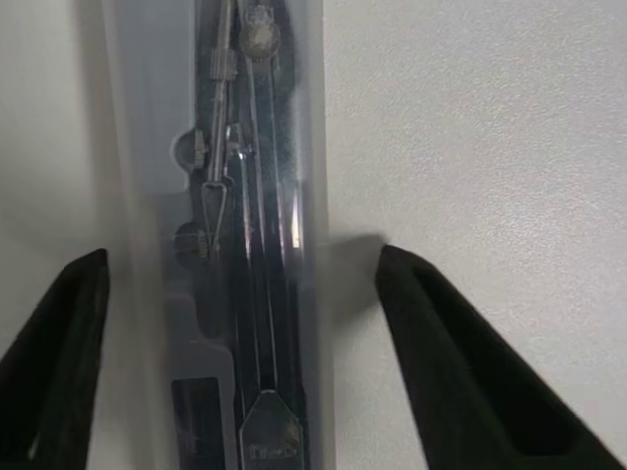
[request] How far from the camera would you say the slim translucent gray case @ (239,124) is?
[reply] Somewhere near 11.6 cm.
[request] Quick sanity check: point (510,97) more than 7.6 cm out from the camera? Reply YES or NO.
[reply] YES
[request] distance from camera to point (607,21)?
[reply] 13.6 cm or so.
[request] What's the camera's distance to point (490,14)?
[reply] It's 13.2 cm away.
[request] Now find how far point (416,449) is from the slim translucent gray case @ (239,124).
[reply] About 8.4 cm apart.
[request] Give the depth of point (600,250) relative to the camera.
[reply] Its depth is about 14.5 cm.
